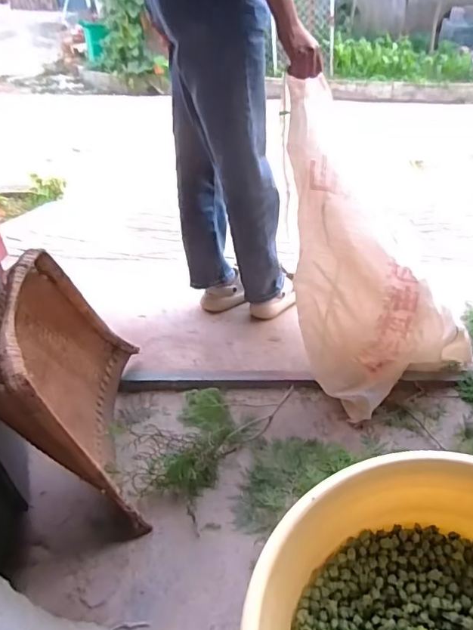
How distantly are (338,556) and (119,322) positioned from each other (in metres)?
0.979

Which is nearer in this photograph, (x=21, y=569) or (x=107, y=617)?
(x=107, y=617)

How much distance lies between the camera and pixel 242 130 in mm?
1143

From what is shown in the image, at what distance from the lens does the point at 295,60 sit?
3.365 feet

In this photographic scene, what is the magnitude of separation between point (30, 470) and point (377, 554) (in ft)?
2.562

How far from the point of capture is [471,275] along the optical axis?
1.639m

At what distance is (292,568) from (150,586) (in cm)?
41.7

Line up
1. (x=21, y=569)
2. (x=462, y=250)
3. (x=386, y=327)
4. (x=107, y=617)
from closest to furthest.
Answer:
(x=107, y=617) < (x=21, y=569) < (x=386, y=327) < (x=462, y=250)

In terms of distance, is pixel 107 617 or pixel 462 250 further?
pixel 462 250

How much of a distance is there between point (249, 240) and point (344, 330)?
1.259ft

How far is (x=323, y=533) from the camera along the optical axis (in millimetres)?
621

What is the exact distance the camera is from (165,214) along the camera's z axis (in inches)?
96.68

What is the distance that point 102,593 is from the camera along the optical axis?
0.874m

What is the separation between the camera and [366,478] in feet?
2.064

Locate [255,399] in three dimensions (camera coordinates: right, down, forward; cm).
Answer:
(6.0, 22.7, 120.8)

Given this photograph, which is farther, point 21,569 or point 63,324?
point 63,324

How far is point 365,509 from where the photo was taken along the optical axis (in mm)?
655

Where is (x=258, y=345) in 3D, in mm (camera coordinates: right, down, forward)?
(79, 101, 1366)

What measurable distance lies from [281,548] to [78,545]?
57.2 centimetres

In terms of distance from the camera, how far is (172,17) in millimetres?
1061

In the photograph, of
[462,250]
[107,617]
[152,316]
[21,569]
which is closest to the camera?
[107,617]

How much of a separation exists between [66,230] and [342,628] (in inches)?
82.52

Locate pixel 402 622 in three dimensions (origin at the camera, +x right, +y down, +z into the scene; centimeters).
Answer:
(22.8, 42.3, 57.2)
